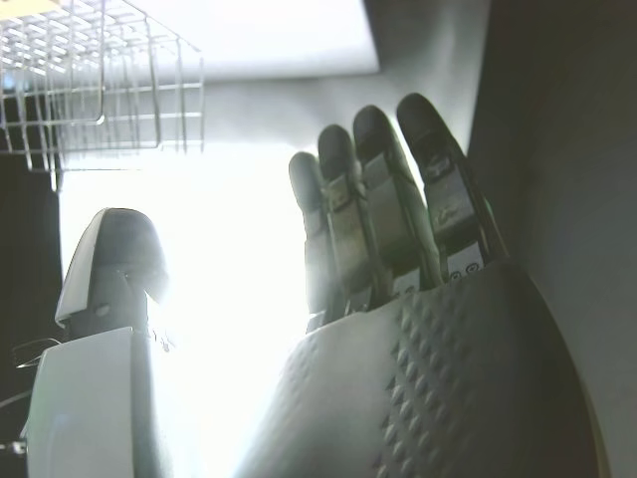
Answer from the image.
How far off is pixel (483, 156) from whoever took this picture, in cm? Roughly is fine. Approx. 39 cm
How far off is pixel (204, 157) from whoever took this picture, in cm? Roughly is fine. Approx. 45 cm
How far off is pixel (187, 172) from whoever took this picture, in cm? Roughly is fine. Approx. 46 cm
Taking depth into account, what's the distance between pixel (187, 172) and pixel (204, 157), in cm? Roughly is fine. Approx. 3 cm
